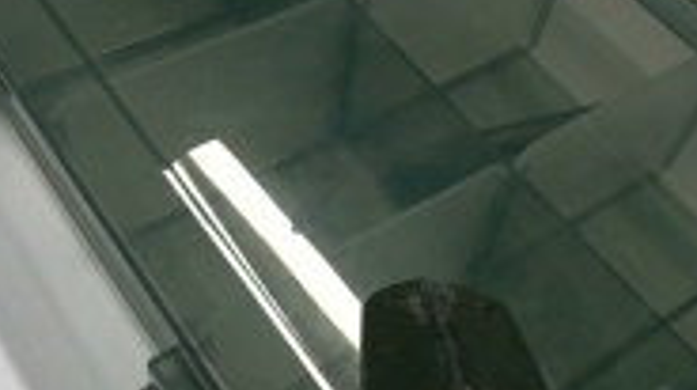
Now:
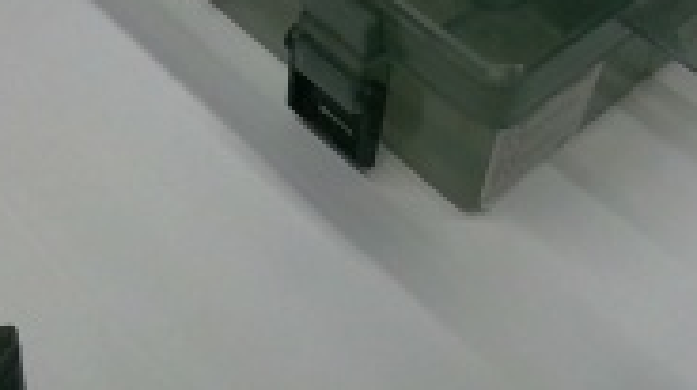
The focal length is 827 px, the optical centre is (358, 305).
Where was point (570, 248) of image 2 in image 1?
out of view
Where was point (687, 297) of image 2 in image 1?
out of view
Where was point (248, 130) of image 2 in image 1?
out of view
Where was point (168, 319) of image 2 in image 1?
out of view
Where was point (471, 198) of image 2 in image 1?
out of view
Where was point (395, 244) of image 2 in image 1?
out of view
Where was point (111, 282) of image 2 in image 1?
out of view
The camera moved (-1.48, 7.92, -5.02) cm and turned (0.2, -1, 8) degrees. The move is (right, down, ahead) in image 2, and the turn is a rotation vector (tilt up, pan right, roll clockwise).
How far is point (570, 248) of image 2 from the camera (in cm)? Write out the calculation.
Same point in image 1: out of view, so can't triangulate
Estimated depth ≈ 18.6 cm
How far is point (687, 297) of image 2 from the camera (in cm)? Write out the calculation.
Same point in image 1: out of view, so can't triangulate
Estimated depth ≈ 18.0 cm
